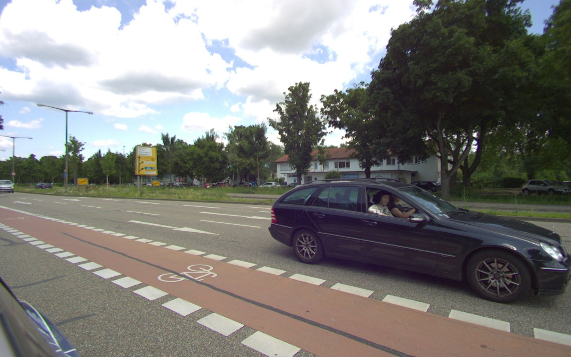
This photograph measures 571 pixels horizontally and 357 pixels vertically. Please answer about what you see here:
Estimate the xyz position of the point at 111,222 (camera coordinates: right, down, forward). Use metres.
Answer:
(-6.32, 1.61, 11.09)

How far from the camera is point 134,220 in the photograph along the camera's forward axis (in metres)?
11.7

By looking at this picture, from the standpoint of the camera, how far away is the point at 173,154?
4871cm

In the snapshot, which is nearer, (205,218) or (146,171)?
(205,218)

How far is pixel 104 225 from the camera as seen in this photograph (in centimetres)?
1017

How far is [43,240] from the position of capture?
25.5 feet

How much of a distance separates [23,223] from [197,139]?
32328mm

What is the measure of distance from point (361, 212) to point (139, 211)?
42.2 ft

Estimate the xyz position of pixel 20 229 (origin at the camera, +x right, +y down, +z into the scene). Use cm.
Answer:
(-833, 162, 948)

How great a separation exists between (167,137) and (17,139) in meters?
34.3

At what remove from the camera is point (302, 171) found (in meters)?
40.0

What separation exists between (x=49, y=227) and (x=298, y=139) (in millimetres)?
31250

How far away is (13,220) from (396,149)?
24466 millimetres

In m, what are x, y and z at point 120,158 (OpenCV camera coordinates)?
(-32.97, -3.76, 61.09)

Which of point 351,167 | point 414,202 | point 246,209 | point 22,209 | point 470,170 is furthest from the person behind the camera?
point 351,167

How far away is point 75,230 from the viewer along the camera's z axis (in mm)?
9241

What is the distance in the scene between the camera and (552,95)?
18960 millimetres

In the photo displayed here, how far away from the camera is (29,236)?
8.17m

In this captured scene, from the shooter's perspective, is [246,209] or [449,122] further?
[449,122]

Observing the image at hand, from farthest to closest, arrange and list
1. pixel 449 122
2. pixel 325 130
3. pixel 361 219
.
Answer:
pixel 325 130 → pixel 449 122 → pixel 361 219

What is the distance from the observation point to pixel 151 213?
13.9m

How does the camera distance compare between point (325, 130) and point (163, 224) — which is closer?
point (163, 224)

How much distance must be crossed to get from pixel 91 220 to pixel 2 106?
1173 inches
